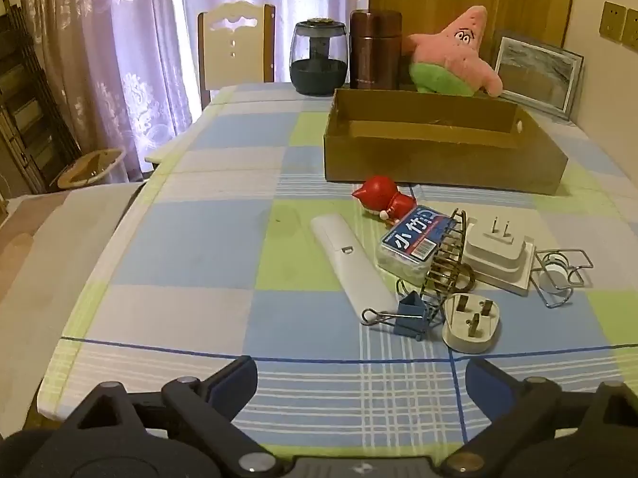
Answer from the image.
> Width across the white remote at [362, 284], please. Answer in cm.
3.6 cm
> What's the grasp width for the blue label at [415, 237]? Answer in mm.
47 mm
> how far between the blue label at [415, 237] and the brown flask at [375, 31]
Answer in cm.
51.5 cm
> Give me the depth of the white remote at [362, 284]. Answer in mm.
326 mm
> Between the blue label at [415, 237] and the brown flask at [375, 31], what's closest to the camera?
the blue label
